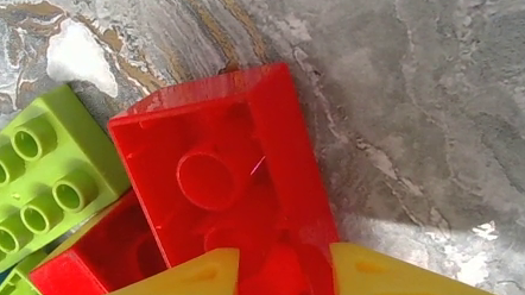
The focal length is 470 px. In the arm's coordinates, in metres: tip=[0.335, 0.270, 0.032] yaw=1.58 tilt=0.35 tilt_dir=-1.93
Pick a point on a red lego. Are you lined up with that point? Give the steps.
Red lego: pixel (215, 150)
Where the gripper would land: (287, 267)
Offset right in the image ~ -0.011 m
Offset up in the image ~ 0.027 m
Image right, in the arm's axes = (cos(yaw), sin(yaw)) = (cos(1.58), sin(1.58)) = (-0.009, 1.000)
Image up, in the arm's axes = (-sin(yaw), cos(yaw)) = (-1.000, -0.009)
Move = offset right * image right + offset up * image up = -0.011 * (-0.009, 1.000) + 0.027 * (-1.000, -0.009) = (-0.027, -0.011) m
New position = tip + move = (0.335, 0.270) + (-0.027, -0.011) = (0.308, 0.259) m
Length of the move = sqrt((-0.027)**2 + (-0.011)**2) = 0.029 m
Lined up (within 0.02 m)? 0.029 >= 0.02, so no
